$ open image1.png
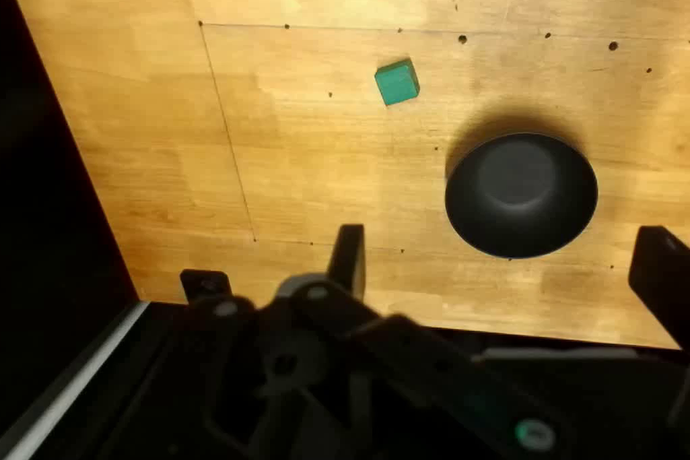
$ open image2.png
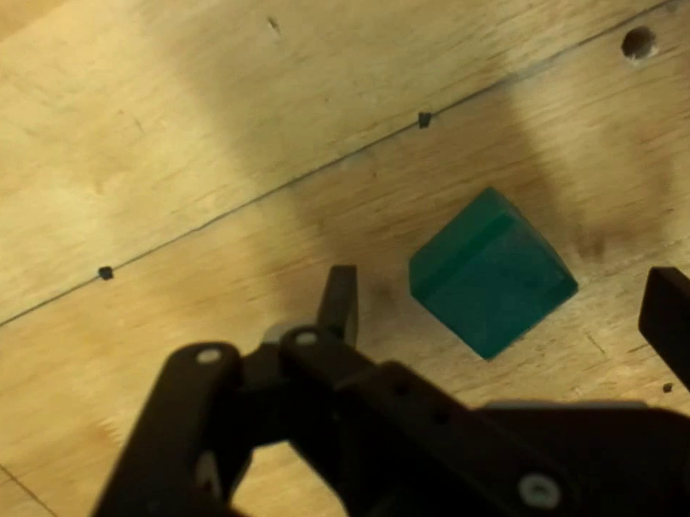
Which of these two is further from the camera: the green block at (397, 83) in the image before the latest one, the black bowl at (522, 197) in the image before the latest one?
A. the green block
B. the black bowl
B
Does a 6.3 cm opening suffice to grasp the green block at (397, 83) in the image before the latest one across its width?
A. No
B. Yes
B
